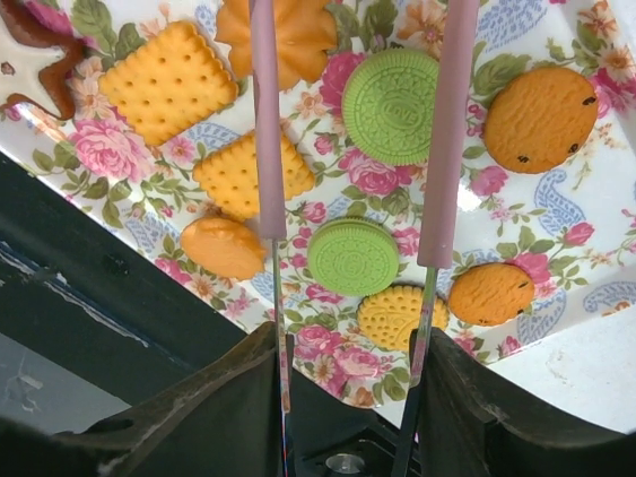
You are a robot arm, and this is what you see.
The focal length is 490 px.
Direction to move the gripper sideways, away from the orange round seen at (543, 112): left.
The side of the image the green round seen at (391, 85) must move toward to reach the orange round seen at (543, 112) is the right.
